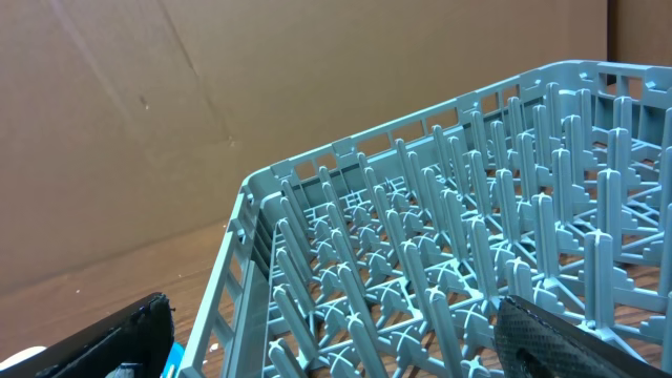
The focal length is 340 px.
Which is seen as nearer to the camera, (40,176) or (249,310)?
(249,310)

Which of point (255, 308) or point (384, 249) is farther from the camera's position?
point (384, 249)

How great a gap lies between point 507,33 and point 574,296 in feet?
1.491

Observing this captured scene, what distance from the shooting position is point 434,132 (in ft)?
1.475

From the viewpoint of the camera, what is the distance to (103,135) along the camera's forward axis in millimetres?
579

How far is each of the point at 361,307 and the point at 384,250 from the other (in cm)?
13.7

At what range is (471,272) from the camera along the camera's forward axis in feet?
1.059

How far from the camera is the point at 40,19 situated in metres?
0.500

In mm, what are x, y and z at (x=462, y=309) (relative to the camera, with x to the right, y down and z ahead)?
(106, 100, 278)

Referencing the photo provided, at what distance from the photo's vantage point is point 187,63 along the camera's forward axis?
53.9cm

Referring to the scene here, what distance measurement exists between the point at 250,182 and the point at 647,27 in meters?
0.662

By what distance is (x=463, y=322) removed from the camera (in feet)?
0.884

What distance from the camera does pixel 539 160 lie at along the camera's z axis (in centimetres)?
42.5

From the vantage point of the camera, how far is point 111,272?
61.8cm

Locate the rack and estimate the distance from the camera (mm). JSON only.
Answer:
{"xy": [441, 261], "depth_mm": 351}

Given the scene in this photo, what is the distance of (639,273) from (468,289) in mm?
137

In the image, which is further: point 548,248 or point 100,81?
point 100,81

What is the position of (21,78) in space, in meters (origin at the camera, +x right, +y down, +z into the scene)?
(-0.491, -0.172, 0.532)
